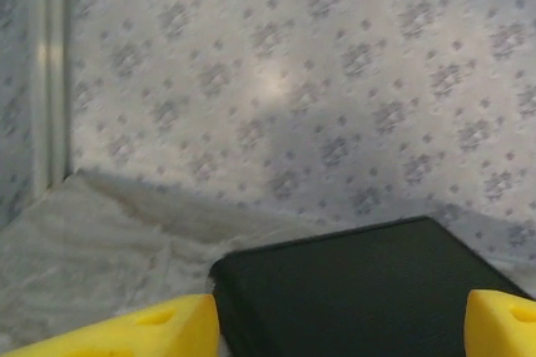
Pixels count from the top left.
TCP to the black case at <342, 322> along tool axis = 24 centimetres
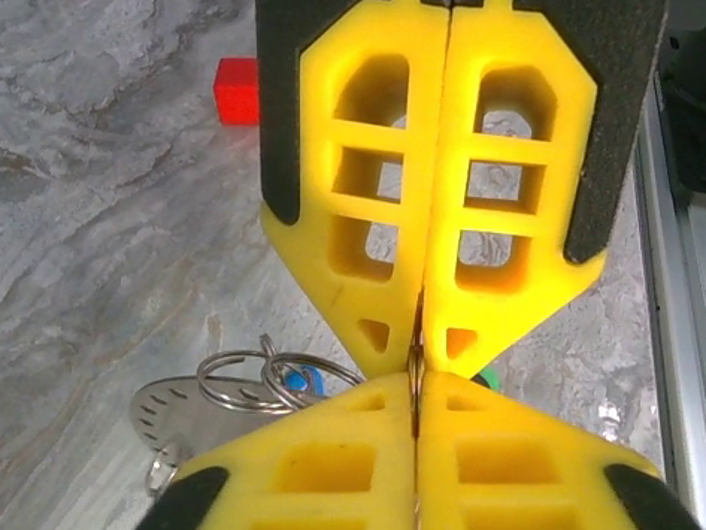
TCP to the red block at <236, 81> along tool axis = 26 centimetres
